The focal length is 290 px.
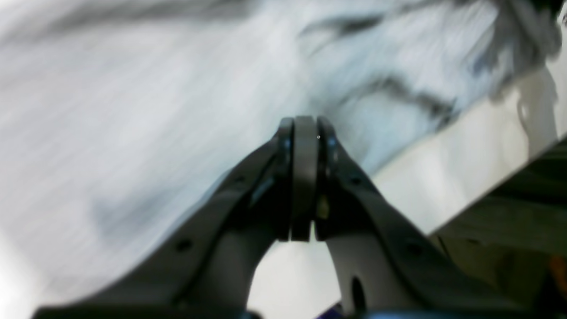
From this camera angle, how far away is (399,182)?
237 millimetres

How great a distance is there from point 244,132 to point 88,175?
0.289 feet

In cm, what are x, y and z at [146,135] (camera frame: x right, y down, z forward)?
(-7.9, -1.4, 17.2)

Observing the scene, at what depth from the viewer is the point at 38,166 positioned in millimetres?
152

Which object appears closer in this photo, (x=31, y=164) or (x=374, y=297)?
(x=374, y=297)

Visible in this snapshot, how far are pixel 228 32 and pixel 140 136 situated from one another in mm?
86

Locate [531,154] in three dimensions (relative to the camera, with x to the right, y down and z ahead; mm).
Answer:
(292, -6, 312)

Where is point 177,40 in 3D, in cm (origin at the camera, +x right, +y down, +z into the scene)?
(-6.5, -7.3, 17.9)

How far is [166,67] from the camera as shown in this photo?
17.7cm

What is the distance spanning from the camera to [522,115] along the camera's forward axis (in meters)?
0.302

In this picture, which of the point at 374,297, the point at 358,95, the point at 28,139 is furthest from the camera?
the point at 358,95

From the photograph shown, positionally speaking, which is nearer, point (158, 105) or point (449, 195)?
point (158, 105)

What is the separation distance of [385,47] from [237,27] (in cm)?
12.4

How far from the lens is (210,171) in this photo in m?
0.185

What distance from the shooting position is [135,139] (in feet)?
0.557

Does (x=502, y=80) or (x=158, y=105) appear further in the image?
(x=502, y=80)

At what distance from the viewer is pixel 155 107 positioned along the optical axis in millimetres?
174

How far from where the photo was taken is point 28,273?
0.490 feet

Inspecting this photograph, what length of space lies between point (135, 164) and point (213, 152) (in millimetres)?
44

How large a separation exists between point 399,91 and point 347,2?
0.276 feet

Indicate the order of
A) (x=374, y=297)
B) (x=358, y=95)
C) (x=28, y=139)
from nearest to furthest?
(x=374, y=297) < (x=28, y=139) < (x=358, y=95)

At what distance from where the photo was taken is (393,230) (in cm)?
6.8

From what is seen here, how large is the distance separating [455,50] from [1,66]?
327 mm
